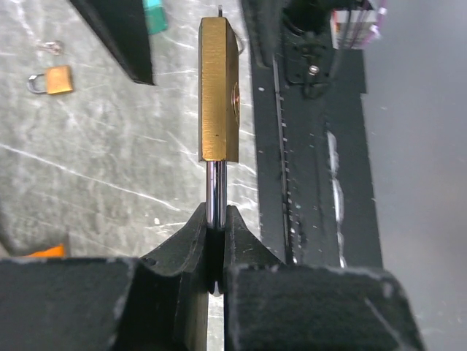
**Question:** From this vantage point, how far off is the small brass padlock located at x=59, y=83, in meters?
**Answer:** 0.379 meters

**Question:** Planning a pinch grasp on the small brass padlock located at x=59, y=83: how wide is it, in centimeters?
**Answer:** 3.5 centimeters

